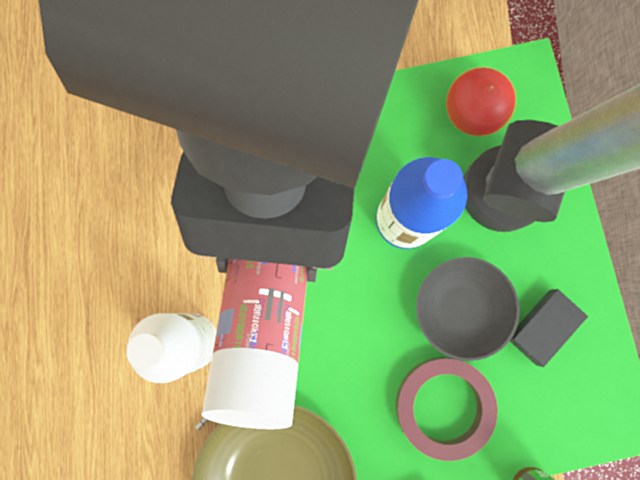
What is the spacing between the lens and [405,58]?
0.733 meters

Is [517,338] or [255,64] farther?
[517,338]

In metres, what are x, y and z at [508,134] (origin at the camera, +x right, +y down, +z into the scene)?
(0.192, -0.107, 0.608)

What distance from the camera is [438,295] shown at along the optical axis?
691 mm

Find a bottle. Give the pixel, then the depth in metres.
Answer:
(170, 345), 0.534 metres

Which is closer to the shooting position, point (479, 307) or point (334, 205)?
point (334, 205)

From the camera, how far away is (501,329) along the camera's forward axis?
673 millimetres

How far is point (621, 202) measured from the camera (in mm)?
1182

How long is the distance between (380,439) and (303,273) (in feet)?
1.066

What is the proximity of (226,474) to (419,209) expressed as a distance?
14.64 inches

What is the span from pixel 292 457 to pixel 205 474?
0.317 ft

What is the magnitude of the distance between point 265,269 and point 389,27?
0.836ft

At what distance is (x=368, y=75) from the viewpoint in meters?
0.188

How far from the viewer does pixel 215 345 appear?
0.407m

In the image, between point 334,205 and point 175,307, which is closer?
point 334,205

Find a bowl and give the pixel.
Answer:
[467,309]

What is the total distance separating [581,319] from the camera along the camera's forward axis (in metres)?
0.666

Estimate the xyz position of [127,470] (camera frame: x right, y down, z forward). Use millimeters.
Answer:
(-217, 260, 673)

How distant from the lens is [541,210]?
585mm
